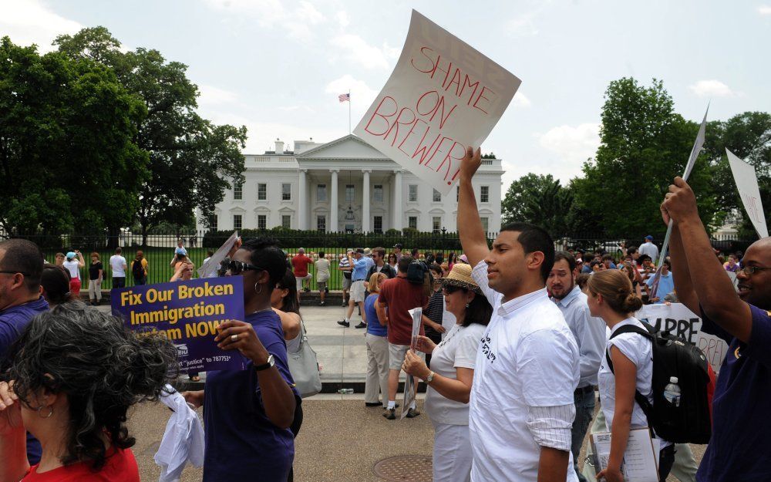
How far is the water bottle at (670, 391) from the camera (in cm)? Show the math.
Edges: (676, 376), (673, 405)
True size ≈ 15.7 cm
Size in the image = √((676 - 673)² + (405 - 376)²) = 29 px
Focal length ≈ 540 px
Depth = focal length · true size / size in the image = 540 · 15.7 / 29 = 292.3 cm
